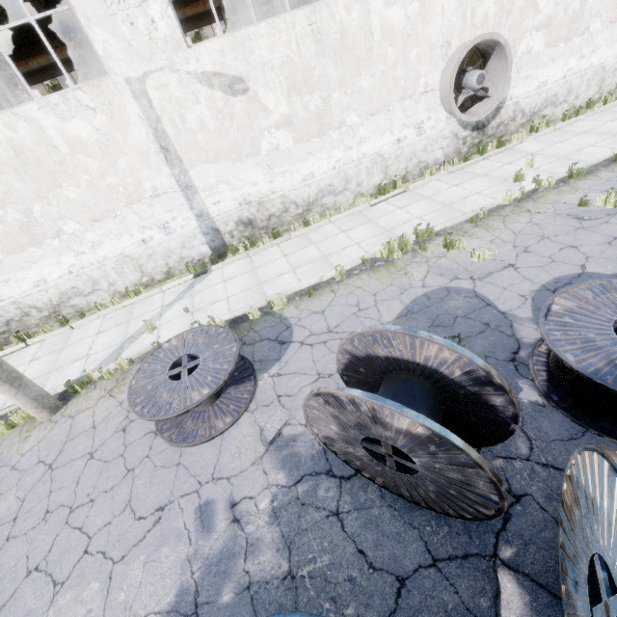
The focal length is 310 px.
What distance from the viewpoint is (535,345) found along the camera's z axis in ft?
15.8

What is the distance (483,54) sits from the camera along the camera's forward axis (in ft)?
32.9

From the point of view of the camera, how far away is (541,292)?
5.67m

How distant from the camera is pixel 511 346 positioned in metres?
4.99

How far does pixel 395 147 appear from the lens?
10531 millimetres

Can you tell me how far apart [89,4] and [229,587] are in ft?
36.6

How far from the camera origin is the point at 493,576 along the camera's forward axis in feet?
10.1

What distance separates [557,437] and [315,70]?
10.0 metres

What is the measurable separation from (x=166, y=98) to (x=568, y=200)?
10508 mm

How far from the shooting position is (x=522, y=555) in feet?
10.3

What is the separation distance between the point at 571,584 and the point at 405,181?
1122cm

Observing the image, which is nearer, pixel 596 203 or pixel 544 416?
pixel 544 416

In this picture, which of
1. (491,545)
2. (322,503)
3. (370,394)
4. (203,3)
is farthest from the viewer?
(203,3)

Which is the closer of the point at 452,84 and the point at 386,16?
the point at 386,16

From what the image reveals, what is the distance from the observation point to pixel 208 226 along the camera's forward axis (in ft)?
33.0

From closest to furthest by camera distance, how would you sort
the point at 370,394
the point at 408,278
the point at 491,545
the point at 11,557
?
1. the point at 370,394
2. the point at 491,545
3. the point at 11,557
4. the point at 408,278

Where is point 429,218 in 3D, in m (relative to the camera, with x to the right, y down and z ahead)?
(3.48, -2.60, 8.88)

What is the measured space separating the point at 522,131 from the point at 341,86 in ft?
24.7

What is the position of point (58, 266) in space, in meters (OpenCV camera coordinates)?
(-7.61, -1.28, 9.38)

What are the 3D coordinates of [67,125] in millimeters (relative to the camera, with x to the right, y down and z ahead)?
(-6046, -4592, 7754)

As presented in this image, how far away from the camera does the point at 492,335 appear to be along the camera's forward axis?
5250 mm

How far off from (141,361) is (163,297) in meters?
2.82

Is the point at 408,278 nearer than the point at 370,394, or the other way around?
the point at 370,394
